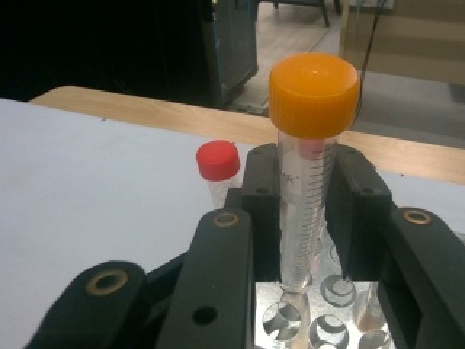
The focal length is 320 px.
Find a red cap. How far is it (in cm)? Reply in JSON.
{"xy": [217, 153], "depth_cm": 15.7}
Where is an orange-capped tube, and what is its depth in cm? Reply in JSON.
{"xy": [313, 77], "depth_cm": 6.5}
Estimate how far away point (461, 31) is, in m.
1.218
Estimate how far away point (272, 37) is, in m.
2.873
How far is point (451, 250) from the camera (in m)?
0.061
